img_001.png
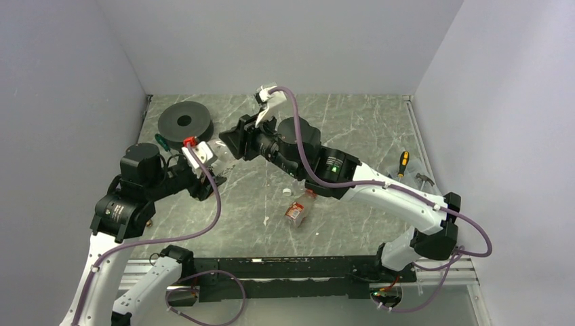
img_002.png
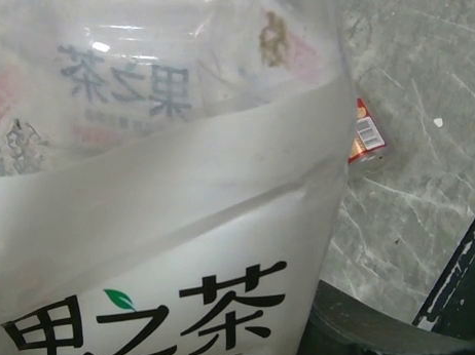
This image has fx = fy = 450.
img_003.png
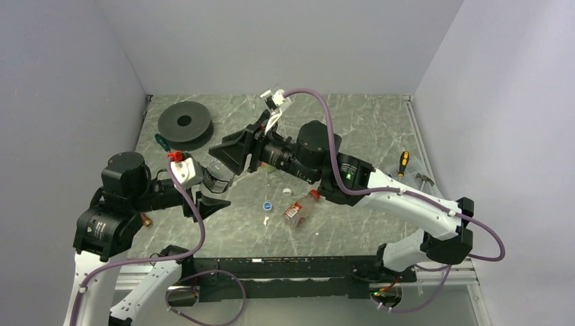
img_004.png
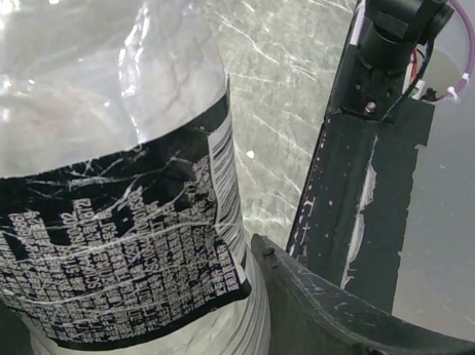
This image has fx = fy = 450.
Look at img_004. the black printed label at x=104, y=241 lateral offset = Left 0.6 centimeters
